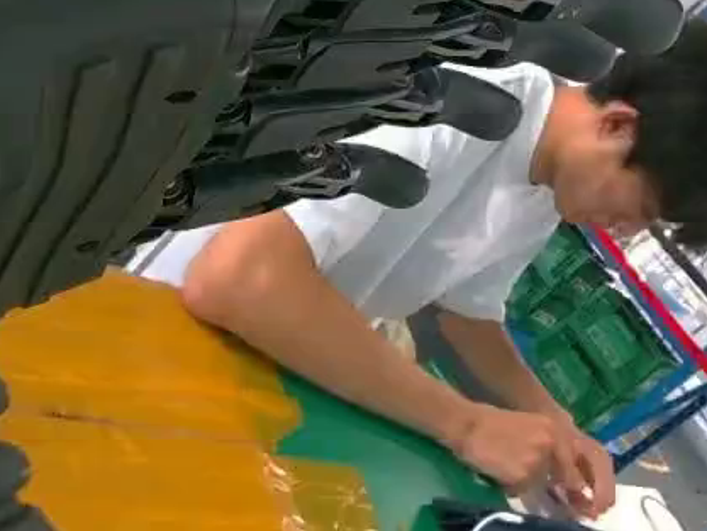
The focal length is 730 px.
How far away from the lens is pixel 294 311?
1.921 feet

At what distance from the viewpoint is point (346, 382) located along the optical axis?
2.028 ft

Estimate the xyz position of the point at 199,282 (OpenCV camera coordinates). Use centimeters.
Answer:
(-11.1, 1.3, 57.6)

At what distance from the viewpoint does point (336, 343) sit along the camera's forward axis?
605mm

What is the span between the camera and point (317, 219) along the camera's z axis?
0.61m

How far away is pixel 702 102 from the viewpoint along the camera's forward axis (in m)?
0.59

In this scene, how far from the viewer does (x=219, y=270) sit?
0.57m

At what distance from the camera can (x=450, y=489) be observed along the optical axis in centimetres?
64.9

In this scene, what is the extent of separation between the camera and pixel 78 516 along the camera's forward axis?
1.284 ft

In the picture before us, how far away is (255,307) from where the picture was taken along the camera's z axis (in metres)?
0.57
